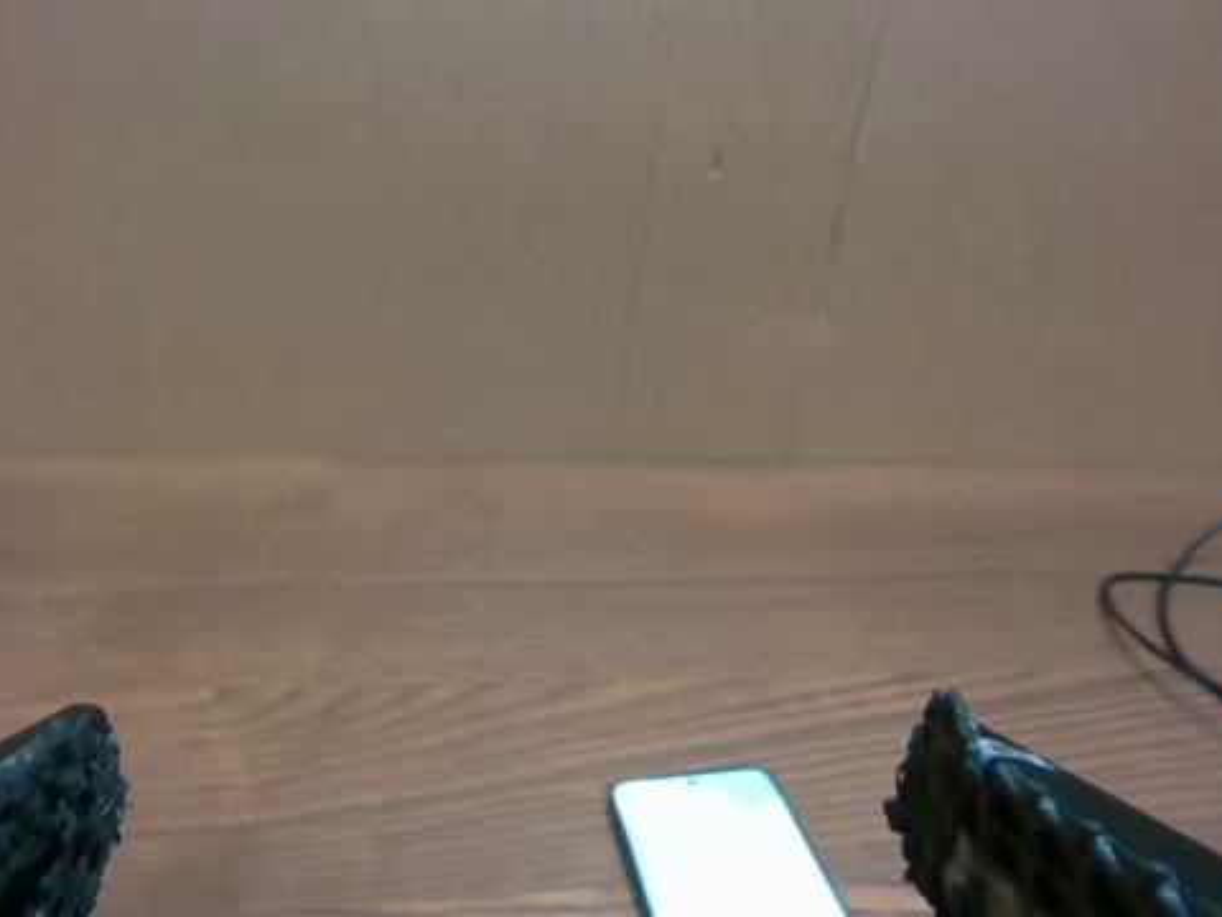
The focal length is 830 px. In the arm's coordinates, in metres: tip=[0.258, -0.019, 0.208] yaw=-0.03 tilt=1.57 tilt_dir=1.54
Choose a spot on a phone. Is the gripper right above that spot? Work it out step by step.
Phone: at (729, 849)
Spot straight below the gripper: below the image
Error right in the image ~ 0.100 m
Error up in the image ~ 0.157 m
Image right, in the arm's axes = (cos(yaw), sin(yaw)) = (cos(-0.03), sin(-0.03)) = (1.000, -0.030)
Image up, in the arm's axes = (-sin(yaw), cos(yaw)) = (0.030, 1.000)
Move = error right * image right + error up * image up = 0.100 * (1.000, -0.030) + 0.157 * (0.030, 1.000) = (0.105, 0.154) m
Target = tip + move = (0.258, -0.019) + (0.105, 0.154) = (0.363, 0.135) m
Distance to move = sqrt(0.105**2 + 0.154**2) = 0.186 m
Lined up (within 0.02 m)? 0.186 >= 0.02, so no
